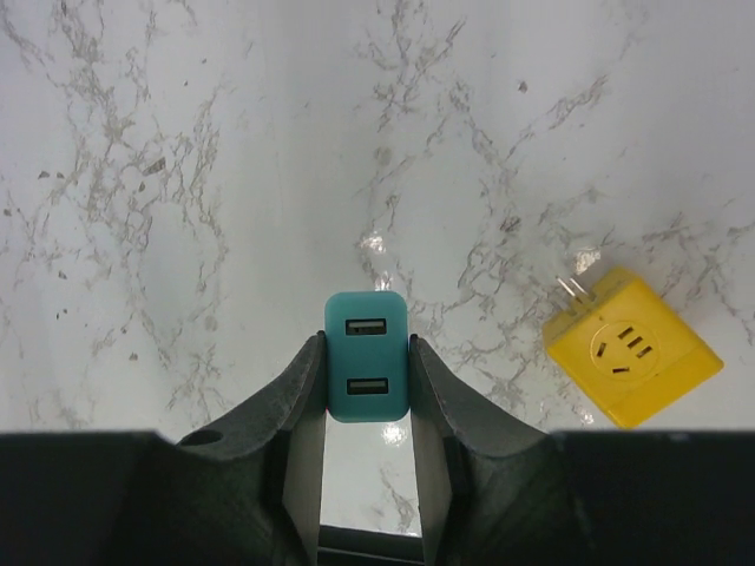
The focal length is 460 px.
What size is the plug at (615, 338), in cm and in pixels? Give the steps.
Physical size: about 9.2 cm
Endpoints: (559, 282), (676, 399)
Size in pixels = sqrt((676 - 559)^2 + (399 - 282)^2) = 165 px
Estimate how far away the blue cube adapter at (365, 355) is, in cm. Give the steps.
Physical size: about 3.9 cm
Endpoints: (365, 291), (367, 421)
Size in pixels = sqrt((367 - 365)^2 + (421 - 291)^2) = 130 px
Distance from the camera = focal length * physical size / size in pixels = 460 * 3.9 / 130 = 13.8 cm
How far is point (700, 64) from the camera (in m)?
0.25
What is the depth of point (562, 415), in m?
0.30
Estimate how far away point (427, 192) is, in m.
0.31
